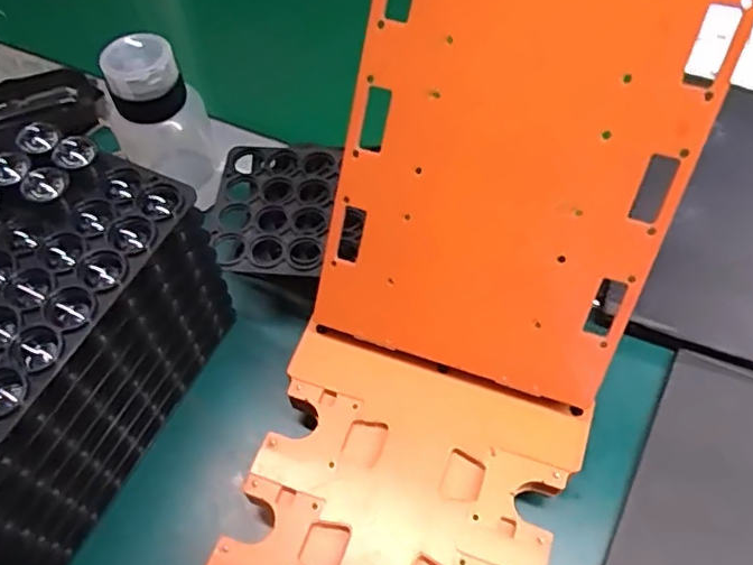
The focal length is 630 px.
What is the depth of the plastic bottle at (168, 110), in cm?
42.4
